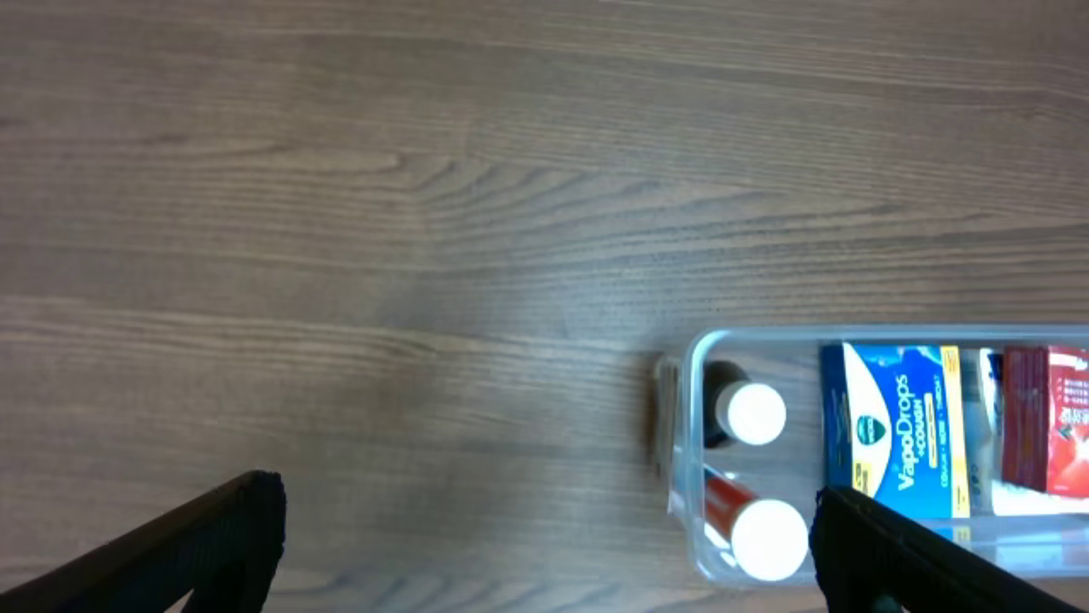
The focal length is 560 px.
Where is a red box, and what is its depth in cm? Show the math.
Pixel: (1045, 372)
Edges: (1045, 348), (1045, 491)
Apparent size = 491 − 348 = 143 px
True size ≈ 8.3 cm
Depth = focal length × true size ÷ apparent size = 560 × 8.3 ÷ 143 = 32.5 cm
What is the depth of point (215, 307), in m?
0.37
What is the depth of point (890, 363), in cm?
36.2
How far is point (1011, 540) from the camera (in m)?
0.36
